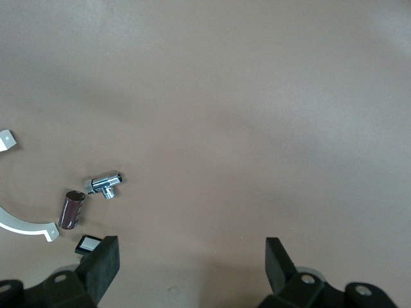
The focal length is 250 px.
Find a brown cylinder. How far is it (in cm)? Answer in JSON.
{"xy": [72, 209], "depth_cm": 41.1}
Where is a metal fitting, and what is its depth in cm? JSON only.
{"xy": [104, 185], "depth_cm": 40.8}
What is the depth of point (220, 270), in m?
0.50
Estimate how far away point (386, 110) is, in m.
0.41
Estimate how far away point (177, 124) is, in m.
0.40
